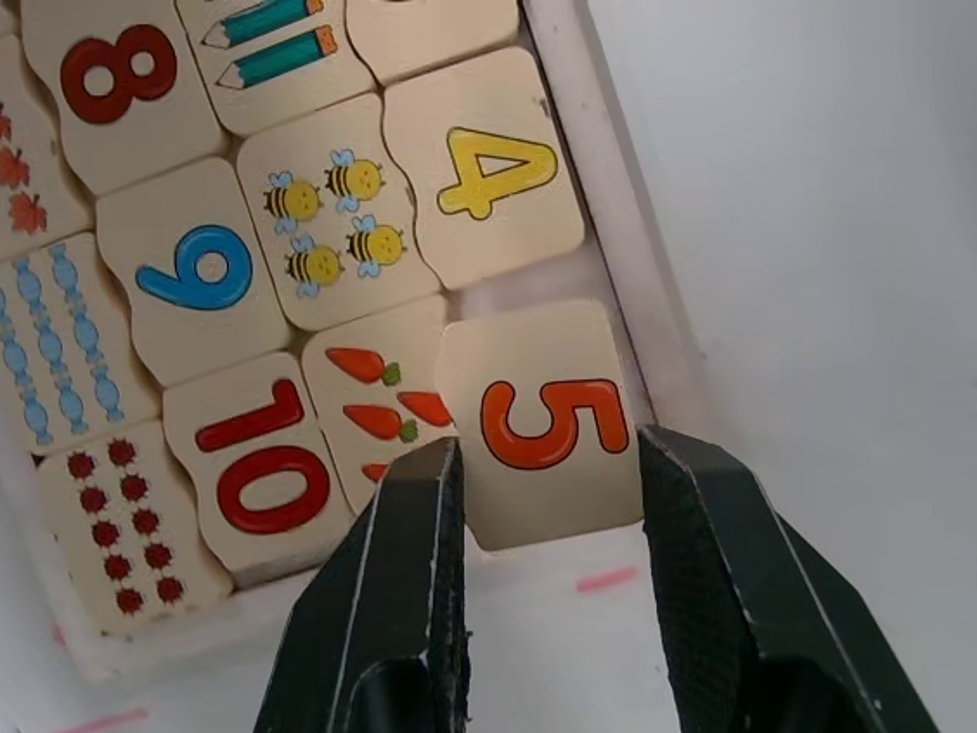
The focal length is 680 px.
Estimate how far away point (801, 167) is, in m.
0.113
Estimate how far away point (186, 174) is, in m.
0.118
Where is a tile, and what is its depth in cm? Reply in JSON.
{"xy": [472, 137], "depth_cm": 11.4}
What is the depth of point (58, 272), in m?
0.122
